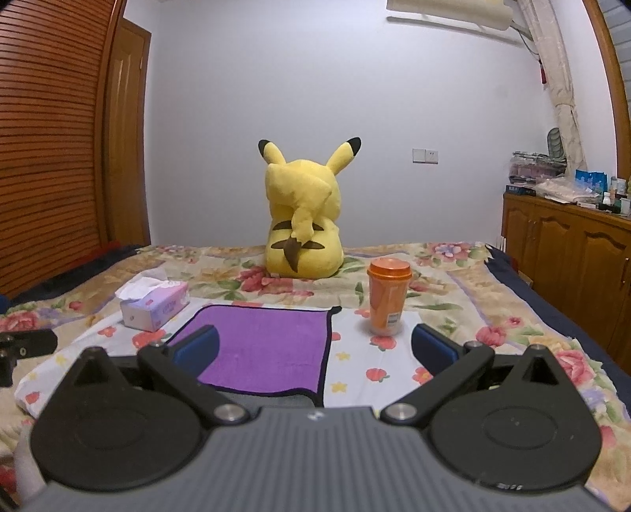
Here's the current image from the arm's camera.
If a sensor reports each object's distance from the lens in meters, which reading would be lower, the orange cup or the yellow plush toy?
A. the orange cup B. the yellow plush toy
A
Does the yellow plush toy fall short of being as close to the camera as the orange cup?
A. yes B. no
A
